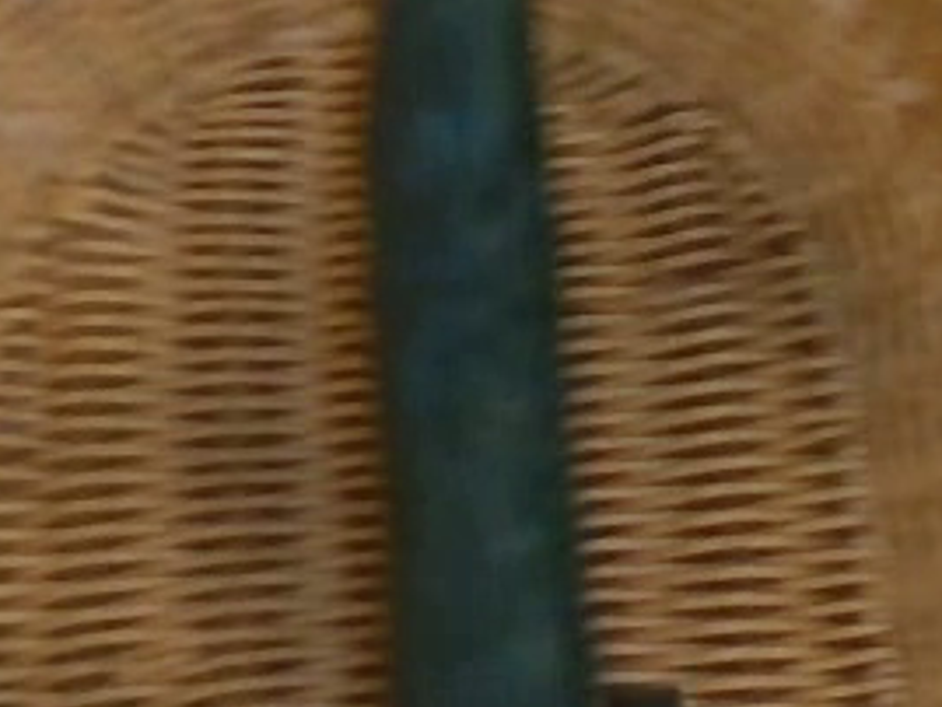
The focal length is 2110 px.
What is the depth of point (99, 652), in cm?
38.7
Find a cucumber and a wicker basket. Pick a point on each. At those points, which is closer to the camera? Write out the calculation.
Cucumber: at (485, 565), depth ≈ 34.7 cm
Wicker basket: at (8, 467), depth ≈ 40.1 cm
Compare the depths: 34.7 < 40.1
Closer: cucumber
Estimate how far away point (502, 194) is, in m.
0.365
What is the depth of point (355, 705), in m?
0.387
